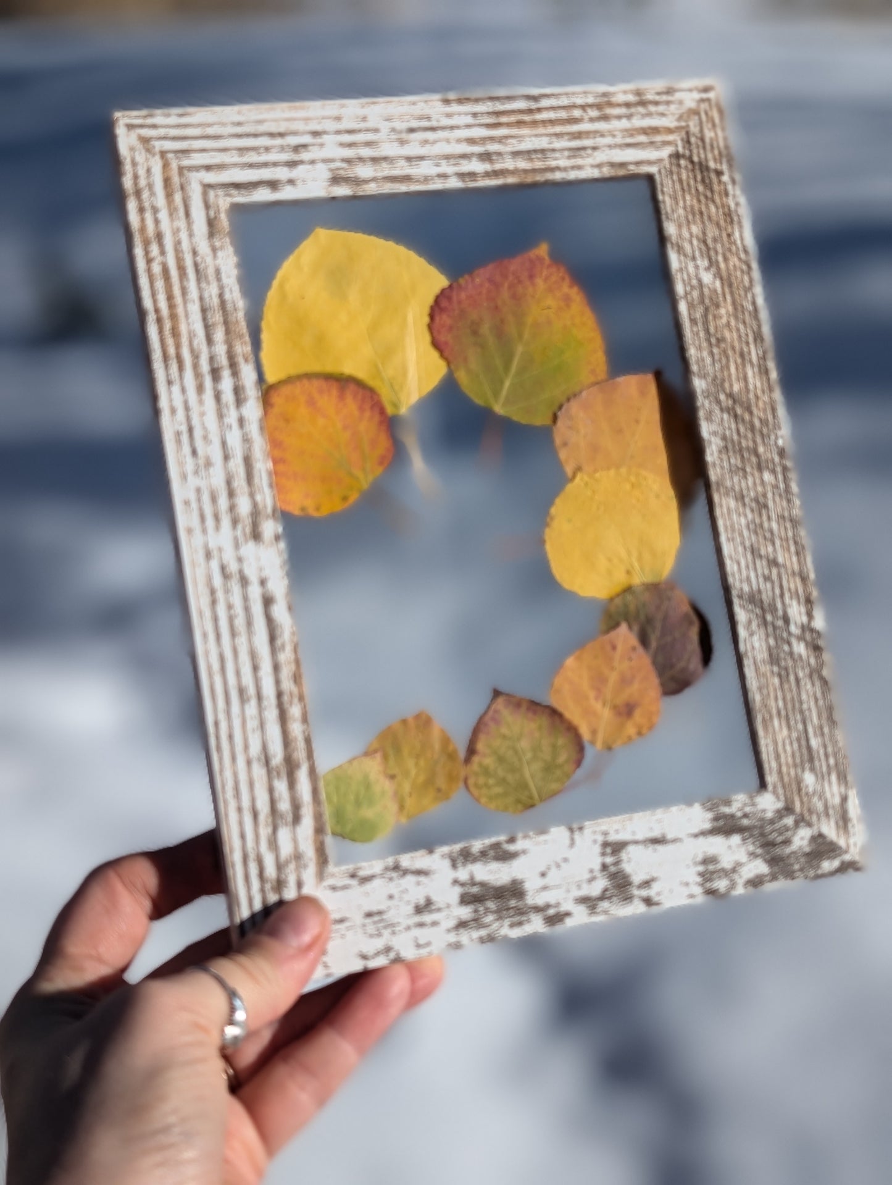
Q1. In the real world, how wide is the green and yellow leaf seen at 520,336? (Unit: cm) Answer in JSON.
A1. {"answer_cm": 4.8}

Q2. Set the gripper width for the wooden picture frame seen at 250,523: how wide is it? (Unit: cm) Answer in JSON.
A2. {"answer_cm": 16.7}

Q3. The wooden picture frame seen at 250,523 — depth? (Unit: cm) Answer in JSON.
A3. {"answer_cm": 44.7}

Q4. 8 centimeters wide hole, the pressed aspen leaf seen at 353,315 pass or not
Answer in JSON.
A4. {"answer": true}

Q5. Now find how far the green and yellow leaf seen at 520,336 is from the silver ring on finger seen at 234,1012. (Unit: cm) Answer in JSON.
A5. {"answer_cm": 20.0}

Q6. Range to the silver ring on finger? (Unit: cm) Answer in JSON.
A6. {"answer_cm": 44.7}

